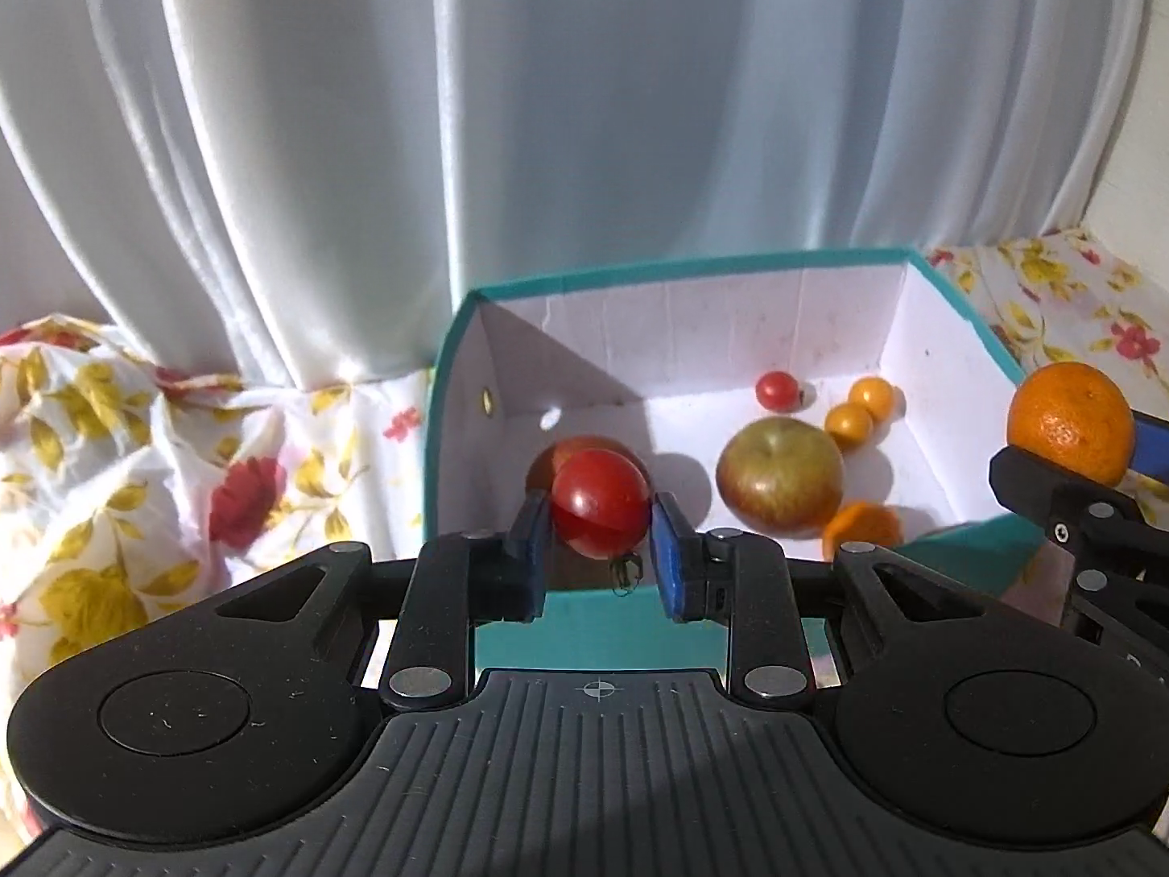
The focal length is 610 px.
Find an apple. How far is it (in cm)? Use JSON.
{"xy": [780, 471], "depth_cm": 29.1}
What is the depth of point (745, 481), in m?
0.294
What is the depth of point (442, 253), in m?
0.406
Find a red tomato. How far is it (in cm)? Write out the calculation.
Position in the image: (601, 497)
Edges: (601, 448), (601, 559)
Apparent size = 559 - 448 = 111 px
Physical size ~ 2.7 cm
Distance from the camera = focal length * physical size / apparent size = 610 * 2.7 / 111 = 14.8 cm
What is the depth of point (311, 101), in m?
0.307
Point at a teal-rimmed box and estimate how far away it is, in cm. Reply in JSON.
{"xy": [543, 326], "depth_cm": 36.9}
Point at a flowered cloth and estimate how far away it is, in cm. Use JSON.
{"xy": [1053, 297], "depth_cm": 46.9}
